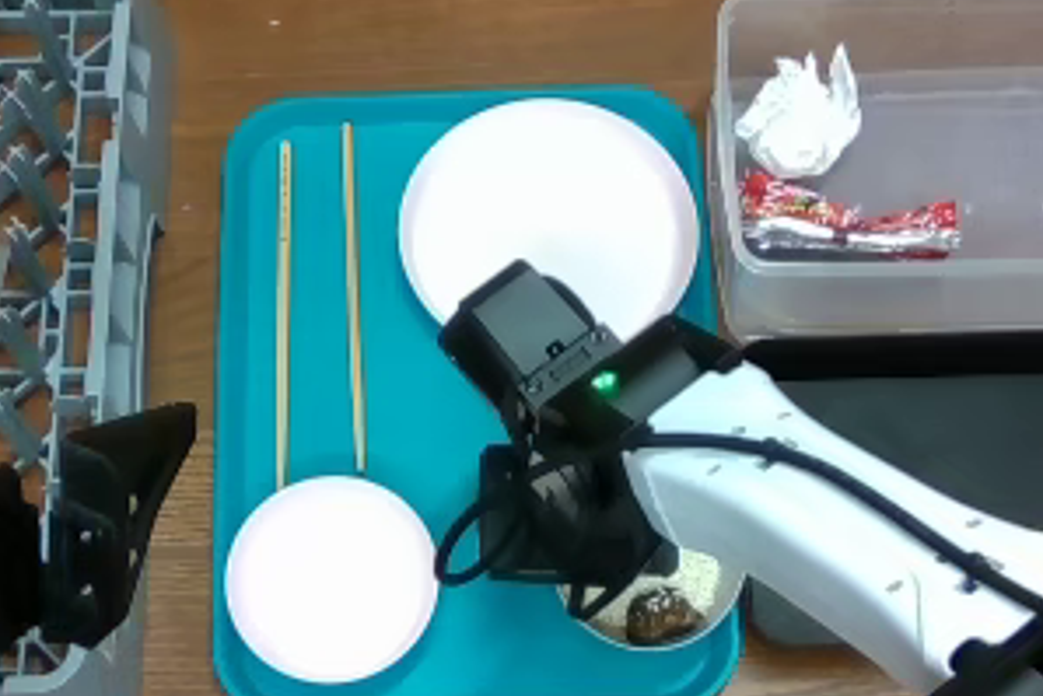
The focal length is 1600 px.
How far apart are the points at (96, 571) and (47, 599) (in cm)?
2.8
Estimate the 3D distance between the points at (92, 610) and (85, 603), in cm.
0.3
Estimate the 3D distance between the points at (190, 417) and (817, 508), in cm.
21.4
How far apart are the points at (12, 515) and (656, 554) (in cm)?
42.0
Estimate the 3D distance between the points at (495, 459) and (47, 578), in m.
0.362
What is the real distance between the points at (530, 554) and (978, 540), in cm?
31.8
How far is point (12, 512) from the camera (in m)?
0.456
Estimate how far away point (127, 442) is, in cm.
47.2
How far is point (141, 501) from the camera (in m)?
0.514
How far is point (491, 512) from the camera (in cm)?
80.4
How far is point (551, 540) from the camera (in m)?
0.786
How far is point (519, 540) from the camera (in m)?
0.801
